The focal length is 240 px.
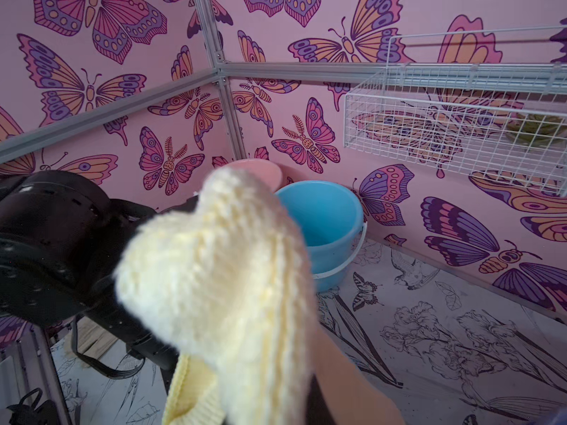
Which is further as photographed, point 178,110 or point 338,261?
point 178,110

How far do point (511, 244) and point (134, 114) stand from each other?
90.9 cm

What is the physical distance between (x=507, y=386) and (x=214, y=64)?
3.180ft

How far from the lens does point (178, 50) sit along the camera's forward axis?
0.646m

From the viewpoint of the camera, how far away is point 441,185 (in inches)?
20.61

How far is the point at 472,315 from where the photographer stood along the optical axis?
504 millimetres

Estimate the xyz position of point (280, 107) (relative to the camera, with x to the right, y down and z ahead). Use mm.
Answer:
(-11, -286, 690)

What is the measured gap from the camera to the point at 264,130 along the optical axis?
0.784m

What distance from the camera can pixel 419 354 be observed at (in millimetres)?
466

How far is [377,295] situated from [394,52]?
473 millimetres

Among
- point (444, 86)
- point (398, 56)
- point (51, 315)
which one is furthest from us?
point (398, 56)

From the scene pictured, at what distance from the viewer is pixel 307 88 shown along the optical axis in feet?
1.978

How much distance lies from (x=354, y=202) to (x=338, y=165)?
0.182 m

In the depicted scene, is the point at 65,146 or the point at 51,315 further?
the point at 65,146

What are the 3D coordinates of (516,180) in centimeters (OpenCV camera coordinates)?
(41.6, -5.3, 43.7)

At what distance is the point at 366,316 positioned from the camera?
53.0 centimetres

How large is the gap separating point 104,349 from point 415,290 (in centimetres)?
72.0

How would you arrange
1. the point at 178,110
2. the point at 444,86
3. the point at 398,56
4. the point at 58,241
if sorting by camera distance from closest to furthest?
the point at 58,241
the point at 444,86
the point at 398,56
the point at 178,110

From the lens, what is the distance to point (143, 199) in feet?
2.307

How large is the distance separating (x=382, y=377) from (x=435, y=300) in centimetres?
20.3

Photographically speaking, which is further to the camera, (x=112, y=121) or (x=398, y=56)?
(x=112, y=121)

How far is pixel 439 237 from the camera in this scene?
0.587 metres

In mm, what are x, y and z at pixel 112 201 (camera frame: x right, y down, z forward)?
(-133, -8, 182)
